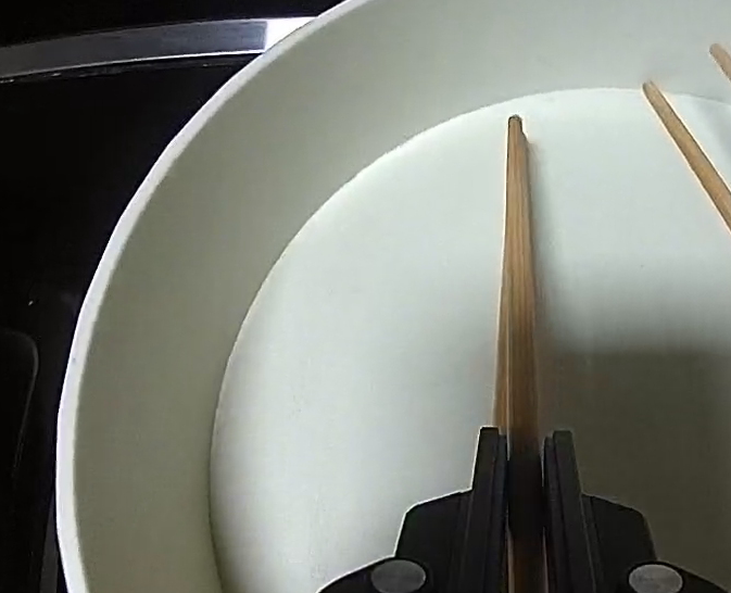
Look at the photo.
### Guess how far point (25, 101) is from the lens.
29.9 cm

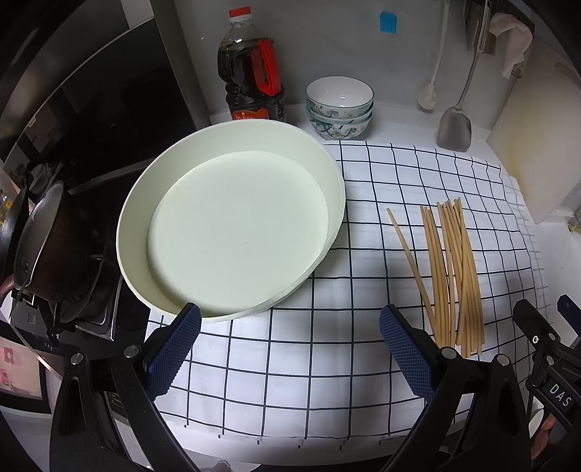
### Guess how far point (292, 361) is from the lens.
22.0 cm

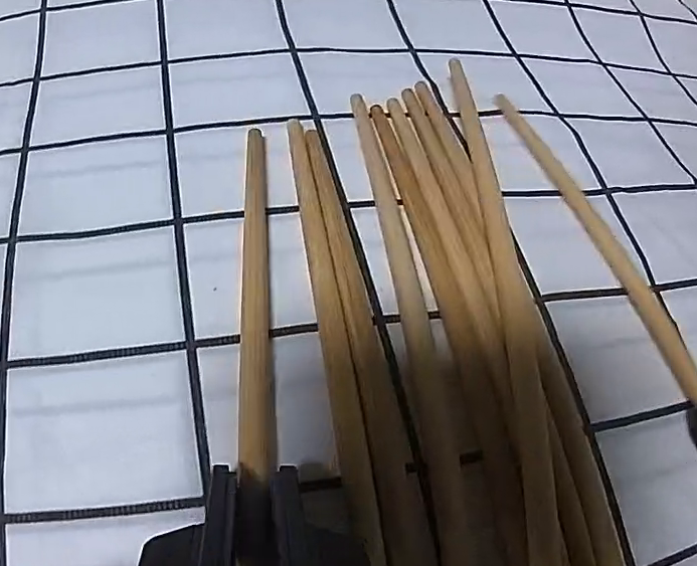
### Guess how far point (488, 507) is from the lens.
13.0 cm

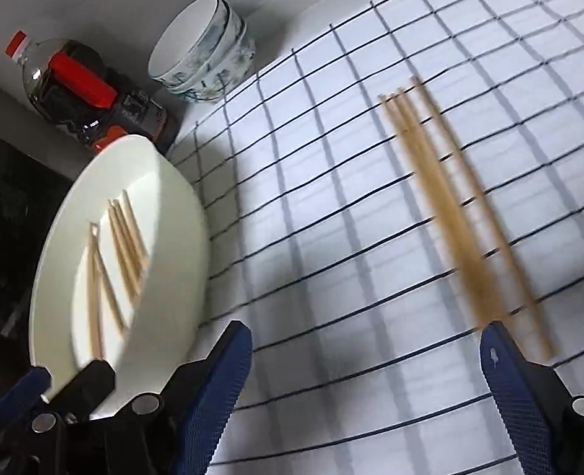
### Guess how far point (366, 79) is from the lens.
31.5 cm

